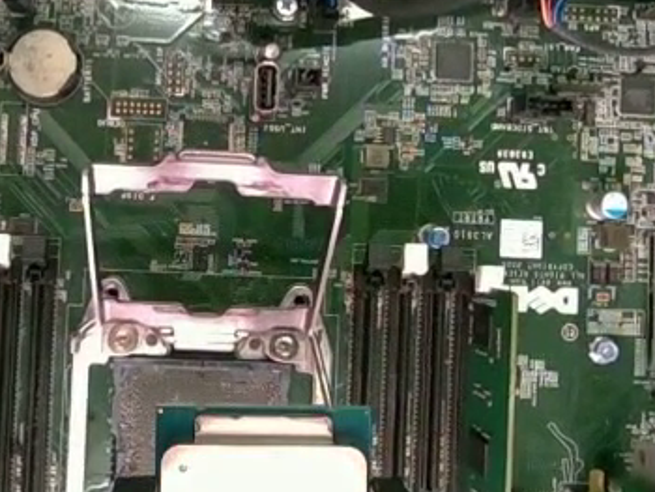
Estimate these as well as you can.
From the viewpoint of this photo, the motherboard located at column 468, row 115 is 23.1 cm away.
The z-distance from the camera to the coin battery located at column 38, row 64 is 20.2 cm.
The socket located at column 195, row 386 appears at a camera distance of 21.2 cm.
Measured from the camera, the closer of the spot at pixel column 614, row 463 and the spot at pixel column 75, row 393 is the spot at pixel column 75, row 393.
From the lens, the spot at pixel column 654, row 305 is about 24.0 cm away.
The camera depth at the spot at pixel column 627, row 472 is 24.1 cm.
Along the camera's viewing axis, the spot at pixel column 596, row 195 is 23.8 cm out.
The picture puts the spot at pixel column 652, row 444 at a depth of 21.0 cm.
